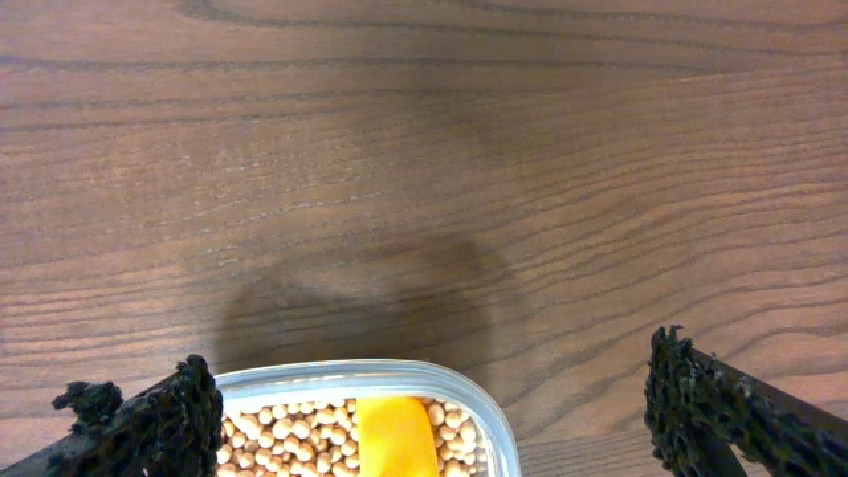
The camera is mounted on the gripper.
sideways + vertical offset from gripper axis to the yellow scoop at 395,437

1 cm to the left, 7 cm down

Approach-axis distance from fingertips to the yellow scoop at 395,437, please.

5 cm

